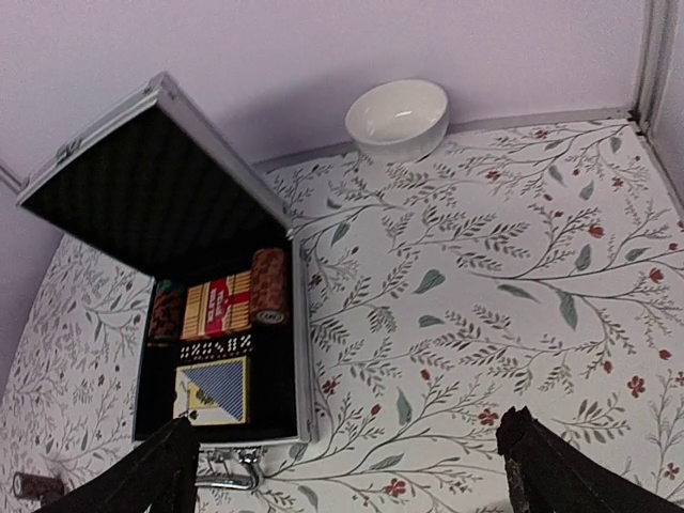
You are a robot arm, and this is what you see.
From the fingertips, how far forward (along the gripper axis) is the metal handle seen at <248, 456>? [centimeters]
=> Around 10.9 cm to go.
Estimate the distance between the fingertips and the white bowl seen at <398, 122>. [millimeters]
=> I'd put it at 395 mm.
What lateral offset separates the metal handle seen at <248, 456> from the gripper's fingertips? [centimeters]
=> About 8.1 cm to the left, I think.
